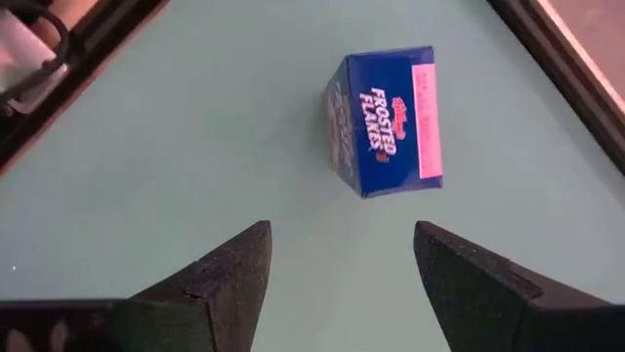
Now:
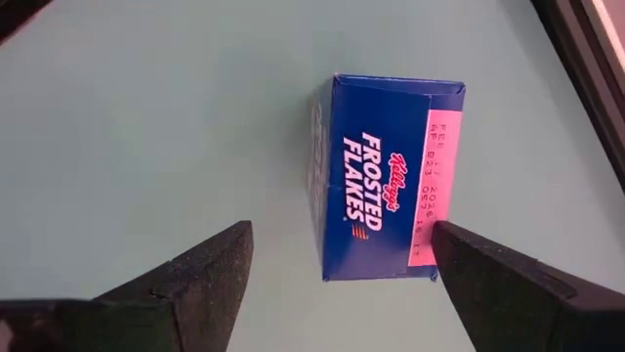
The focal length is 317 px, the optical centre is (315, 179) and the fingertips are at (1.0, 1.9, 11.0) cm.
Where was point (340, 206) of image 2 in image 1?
[365, 141]
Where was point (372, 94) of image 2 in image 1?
[373, 61]
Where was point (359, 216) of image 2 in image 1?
[379, 145]
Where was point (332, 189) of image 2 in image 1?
[357, 130]
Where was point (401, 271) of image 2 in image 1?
[416, 182]
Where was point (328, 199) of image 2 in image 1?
[356, 138]
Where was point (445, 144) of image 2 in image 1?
[428, 86]
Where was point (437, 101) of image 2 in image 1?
[417, 59]
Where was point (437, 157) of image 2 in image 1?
[424, 96]
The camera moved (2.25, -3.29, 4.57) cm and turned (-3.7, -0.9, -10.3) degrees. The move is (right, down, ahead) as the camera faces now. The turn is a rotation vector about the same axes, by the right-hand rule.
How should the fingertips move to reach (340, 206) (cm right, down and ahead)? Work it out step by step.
In image 1: (365, 141)
Lens distortion: small
Corrected for the turn = (365, 141) rotated by (3.7, 0.9, 10.3) degrees = (378, 130)
Disparity in y = 130 - 206 = -76 px
Pixels from centre = 130 - 179 = -49 px
Depth = (focal length · move down - pixels from centre · move ahead) / disparity = (317 · (-3.29) - (-49) · 4.57) / (-76) = (-1042.93 - (-223.93)) / (-76) = -819 / (-76) = 10.8 cm
Right of the camera = (x - centre x) · depth / focal length = (340 - 315) · 10.8 / 317 = 0.9 cm
Down from the camera = (y - centre y) · depth / focal length = (206 - 179) · 10.8 / 317 = 0.9 cm
From the fingertips = (right, down, depth) - fingertips = (0.9, 0.9, 10.8) - (1.0, 1.9, 11.0) = (-0.1, -1.0, -0.2) cm
Is that point where the fingertips would close? maybe
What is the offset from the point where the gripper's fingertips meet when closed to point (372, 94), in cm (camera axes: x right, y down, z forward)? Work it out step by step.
In image 1: (373, 61)
Lens distortion: small
Corrected for the turn = (373, 61) rotated by (3.7, 0.9, 10.3) degrees = (402, 50)
Disparity in y = 50 - 94 = -44 px
Pixels from centre = 50 - 179 = -129 px
Depth = (focal length · move down - pixels from centre · move ahead) / disparity = (317 · (-3.29) - (-129) · 4.57) / (-44) = (-1042.93 - (-589.53)) / (-44) = -453.4 / (-44) = 10.3 cm
Right of the camera = (x - centre x) · depth / focal length = (372 - 315) · 10.3 / 317 = 1.9 cm
Down from the camera = (y - centre y) · depth / focal length = (94 - 179) · 10.3 / 317 = -2.8 cm
From the fingertips = (right, down, depth) - fingertips = (1.9, -2.8, 10.3) - (1.0, 1.9, 11.0) = (0.9, -4.7, -0.7) cm
Is that point where the fingertips would close? no
